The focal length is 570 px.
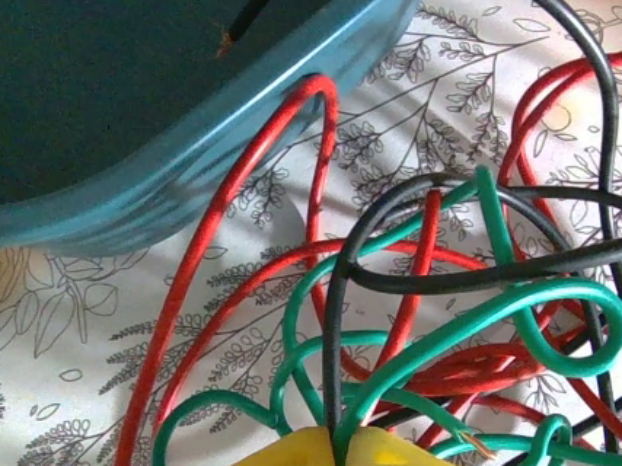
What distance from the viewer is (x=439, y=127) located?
16.5cm

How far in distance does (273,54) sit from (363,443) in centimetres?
6.3

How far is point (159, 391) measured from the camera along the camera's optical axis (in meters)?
0.14

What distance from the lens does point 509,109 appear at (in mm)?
166

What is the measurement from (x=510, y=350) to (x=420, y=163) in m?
0.06

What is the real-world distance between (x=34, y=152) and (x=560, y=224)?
14.7 cm

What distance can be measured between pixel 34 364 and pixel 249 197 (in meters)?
0.07

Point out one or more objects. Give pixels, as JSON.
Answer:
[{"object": "green cable", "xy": [517, 293]}, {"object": "black cable", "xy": [331, 369]}]

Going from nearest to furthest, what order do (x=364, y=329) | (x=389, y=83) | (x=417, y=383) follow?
(x=417, y=383)
(x=364, y=329)
(x=389, y=83)

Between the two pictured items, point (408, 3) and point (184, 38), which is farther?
point (184, 38)

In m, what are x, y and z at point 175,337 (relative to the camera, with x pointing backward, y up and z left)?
(-0.148, -0.027, 0.035)

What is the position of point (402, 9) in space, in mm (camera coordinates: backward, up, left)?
(-132, 52, -21)

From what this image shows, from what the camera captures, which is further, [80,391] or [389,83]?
[389,83]

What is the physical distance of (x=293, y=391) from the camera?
145mm

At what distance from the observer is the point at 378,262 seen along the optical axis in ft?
0.50

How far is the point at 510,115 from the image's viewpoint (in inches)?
6.54

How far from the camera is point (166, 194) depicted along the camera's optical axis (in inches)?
4.51

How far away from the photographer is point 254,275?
0.15 m
